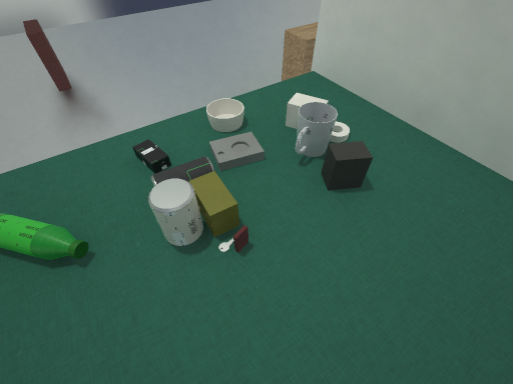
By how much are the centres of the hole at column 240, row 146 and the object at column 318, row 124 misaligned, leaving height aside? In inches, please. 7.1 inches
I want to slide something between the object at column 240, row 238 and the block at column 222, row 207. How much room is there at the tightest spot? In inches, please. 1.4 inches
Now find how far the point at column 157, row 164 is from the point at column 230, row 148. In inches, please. 6.8 inches
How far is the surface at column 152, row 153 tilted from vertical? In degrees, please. 90 degrees
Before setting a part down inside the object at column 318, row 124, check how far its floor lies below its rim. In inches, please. 3.9 inches
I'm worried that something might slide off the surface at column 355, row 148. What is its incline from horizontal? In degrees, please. 0 degrees
